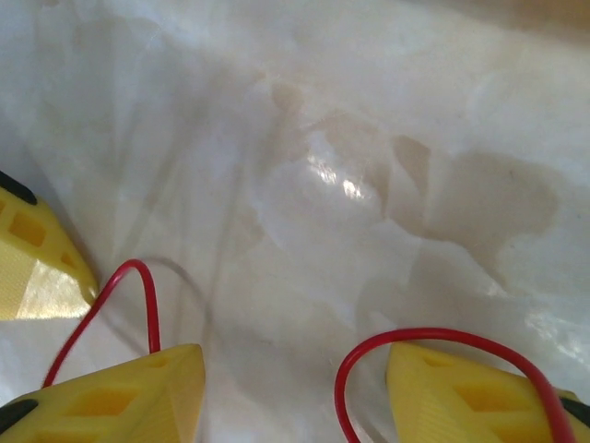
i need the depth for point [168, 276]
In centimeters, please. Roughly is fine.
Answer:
11 centimetres
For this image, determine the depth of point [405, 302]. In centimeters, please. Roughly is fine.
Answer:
9 centimetres
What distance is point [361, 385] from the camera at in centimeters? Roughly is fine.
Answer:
10 centimetres
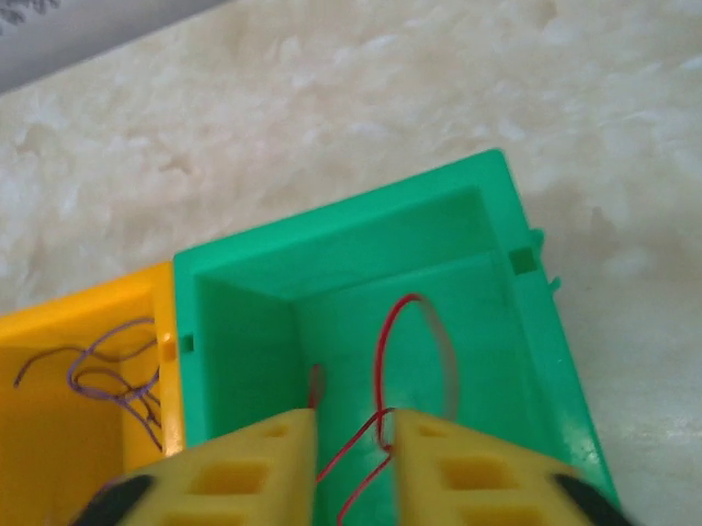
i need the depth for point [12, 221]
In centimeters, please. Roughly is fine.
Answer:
33 centimetres
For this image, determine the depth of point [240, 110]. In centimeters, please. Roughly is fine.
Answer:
27 centimetres
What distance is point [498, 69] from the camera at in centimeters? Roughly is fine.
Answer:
21 centimetres
